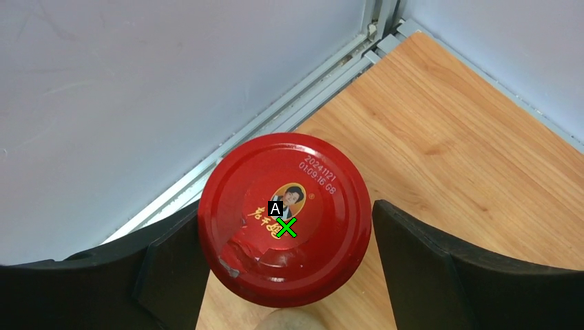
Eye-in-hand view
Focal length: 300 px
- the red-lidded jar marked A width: 6.7 cm.
